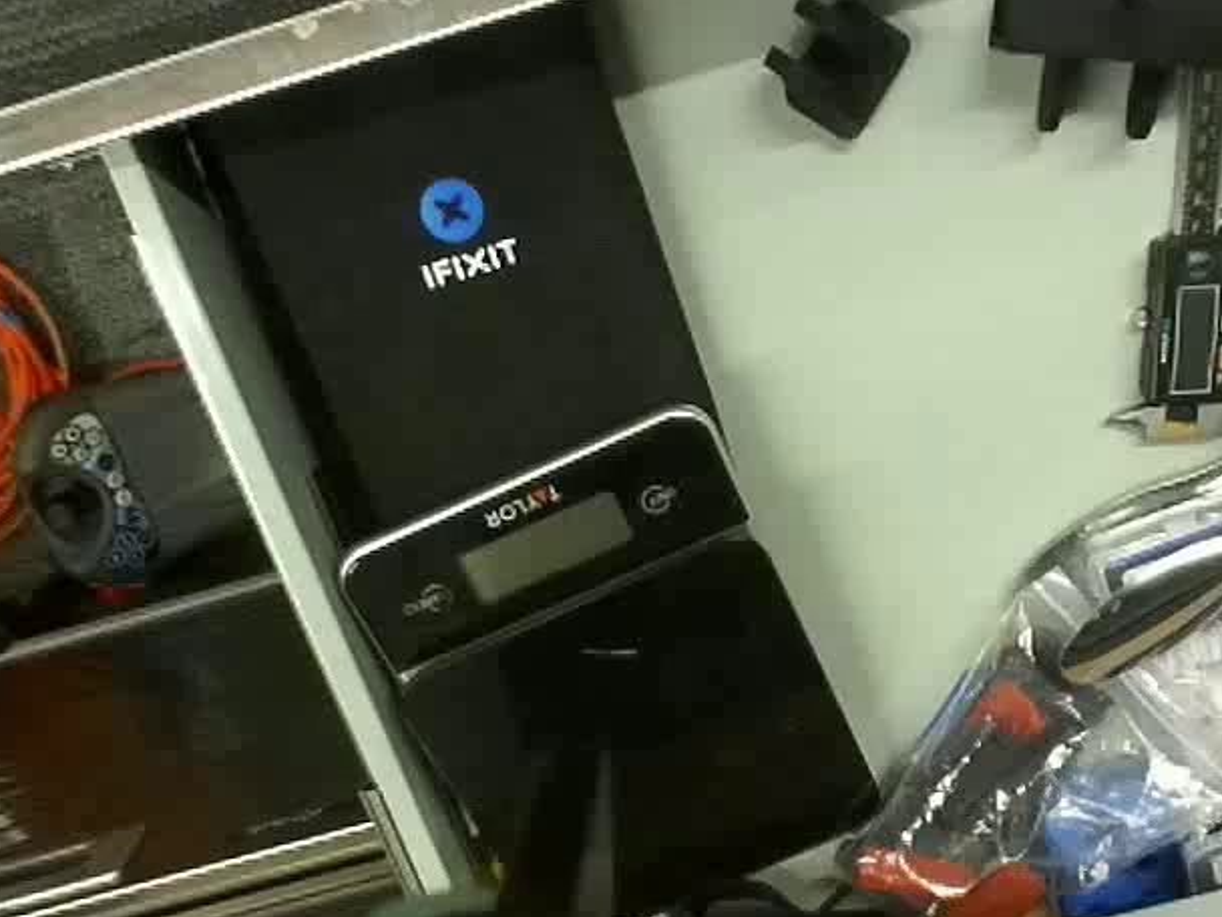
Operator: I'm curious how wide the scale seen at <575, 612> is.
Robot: 15.0 centimeters
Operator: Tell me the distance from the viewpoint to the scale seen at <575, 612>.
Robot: 54.1 centimeters
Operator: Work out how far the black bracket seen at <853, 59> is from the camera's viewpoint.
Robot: 49.7 centimeters
